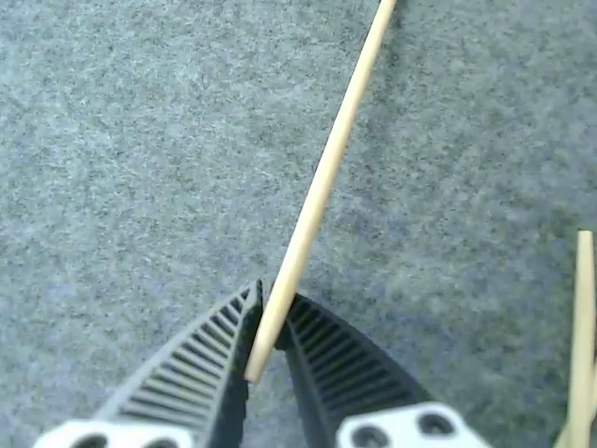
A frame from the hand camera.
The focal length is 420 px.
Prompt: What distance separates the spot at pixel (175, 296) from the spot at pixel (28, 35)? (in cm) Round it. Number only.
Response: 14

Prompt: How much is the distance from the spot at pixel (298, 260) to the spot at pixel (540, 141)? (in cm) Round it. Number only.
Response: 11

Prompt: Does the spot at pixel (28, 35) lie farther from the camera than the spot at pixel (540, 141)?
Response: yes

